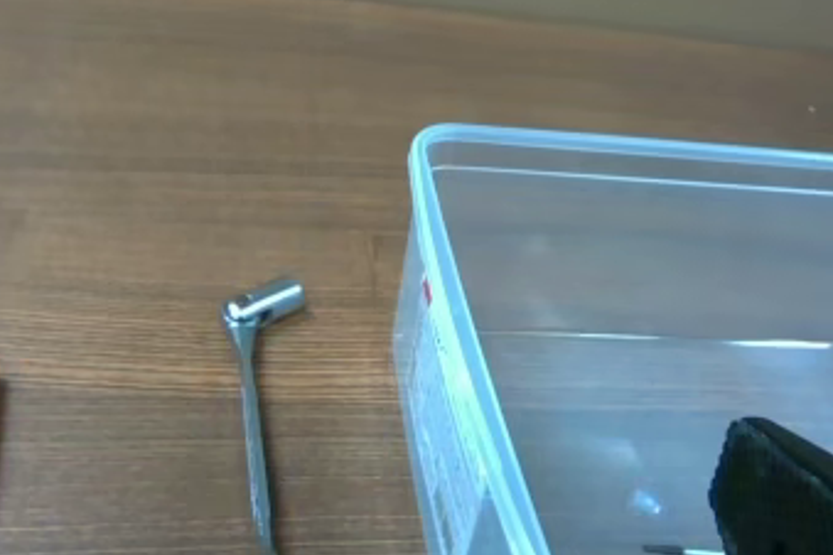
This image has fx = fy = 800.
the wrench left-right relation to gripper: left
fingers to the wrench forward along the tool axis: 20 cm
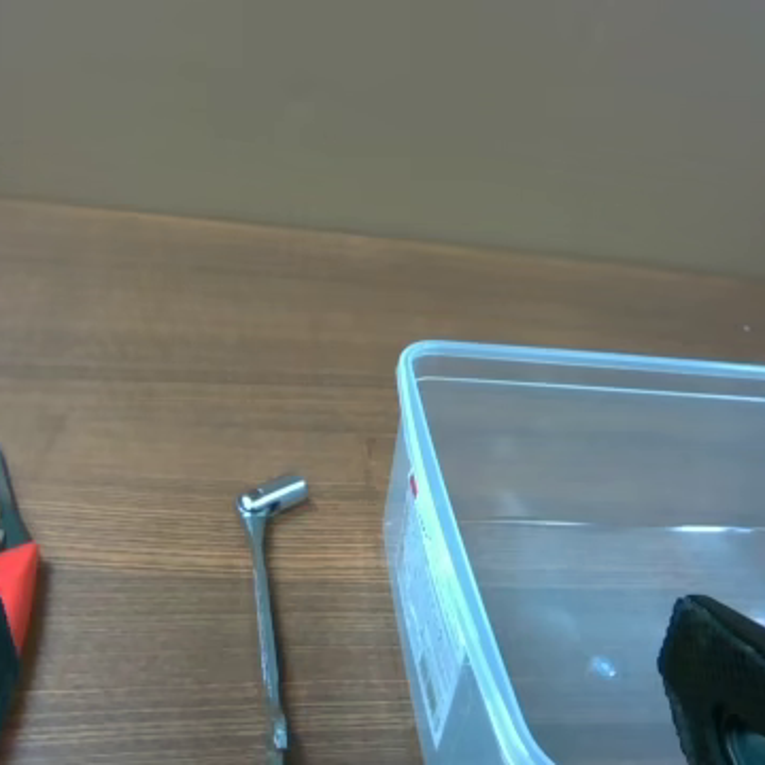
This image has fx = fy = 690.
the wrench left-right relation to gripper: left
fingers to the wrench forward along the tool axis: 20 cm
